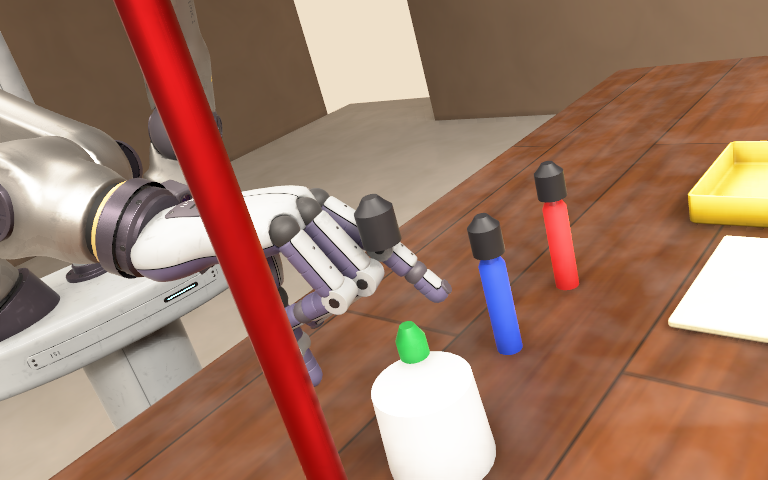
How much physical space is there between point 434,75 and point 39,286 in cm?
387.9

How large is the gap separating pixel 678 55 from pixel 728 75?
275.0 cm

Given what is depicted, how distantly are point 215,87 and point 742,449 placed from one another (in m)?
5.120

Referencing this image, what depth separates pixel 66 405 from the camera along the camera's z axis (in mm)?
2367

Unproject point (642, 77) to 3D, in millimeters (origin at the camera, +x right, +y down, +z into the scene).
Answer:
(444, -279, 1126)

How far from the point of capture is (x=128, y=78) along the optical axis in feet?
15.007

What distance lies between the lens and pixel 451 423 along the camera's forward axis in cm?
37.9

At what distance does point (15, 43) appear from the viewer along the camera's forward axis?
13.241ft

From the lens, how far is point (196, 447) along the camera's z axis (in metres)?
0.504

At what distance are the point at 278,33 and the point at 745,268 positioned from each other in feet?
17.694

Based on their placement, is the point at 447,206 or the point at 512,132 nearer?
the point at 447,206

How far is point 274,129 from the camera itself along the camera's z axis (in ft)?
18.149

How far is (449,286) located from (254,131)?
5172 millimetres

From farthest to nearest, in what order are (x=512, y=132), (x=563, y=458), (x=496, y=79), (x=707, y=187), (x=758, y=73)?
(x=496, y=79), (x=512, y=132), (x=758, y=73), (x=707, y=187), (x=563, y=458)

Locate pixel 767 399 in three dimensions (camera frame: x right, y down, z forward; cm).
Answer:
(23.3, 9.7, 39.8)

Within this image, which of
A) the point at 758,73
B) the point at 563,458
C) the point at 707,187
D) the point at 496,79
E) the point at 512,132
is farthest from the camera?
the point at 496,79

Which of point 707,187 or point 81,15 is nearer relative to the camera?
point 707,187

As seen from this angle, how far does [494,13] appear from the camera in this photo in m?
4.029

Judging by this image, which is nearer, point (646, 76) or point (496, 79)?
point (646, 76)

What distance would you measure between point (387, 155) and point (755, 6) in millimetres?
2146

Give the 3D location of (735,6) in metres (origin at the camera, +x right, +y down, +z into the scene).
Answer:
(1.710, -1.136, 3.185)

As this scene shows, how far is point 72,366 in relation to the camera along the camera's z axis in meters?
0.923

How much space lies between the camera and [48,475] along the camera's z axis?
2.005m
